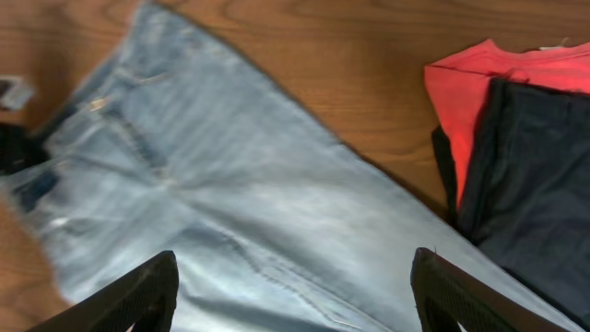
point (312, 118) camera distance: 44.7 cm
depth to point (32, 243): 45.8 cm
point (535, 54) depth value: 42.3 cm
